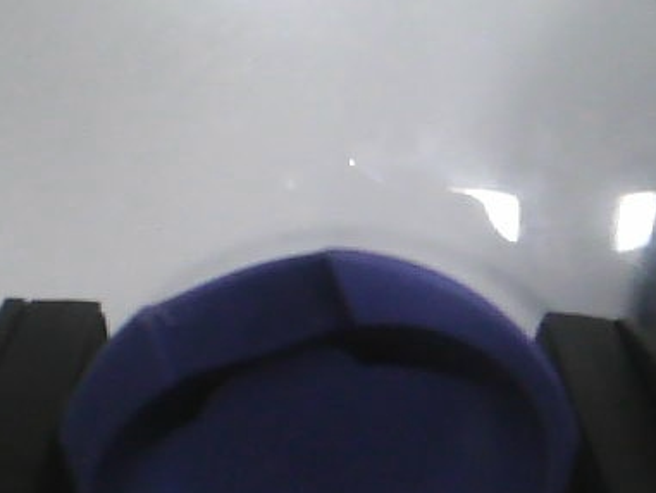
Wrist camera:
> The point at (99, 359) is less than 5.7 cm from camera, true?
No
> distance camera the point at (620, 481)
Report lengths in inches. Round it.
3 in
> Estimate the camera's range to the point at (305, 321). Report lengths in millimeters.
82 mm
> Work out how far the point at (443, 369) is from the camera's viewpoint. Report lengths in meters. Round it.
0.08 m
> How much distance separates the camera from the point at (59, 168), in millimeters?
278 mm
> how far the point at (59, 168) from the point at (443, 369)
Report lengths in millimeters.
221 mm
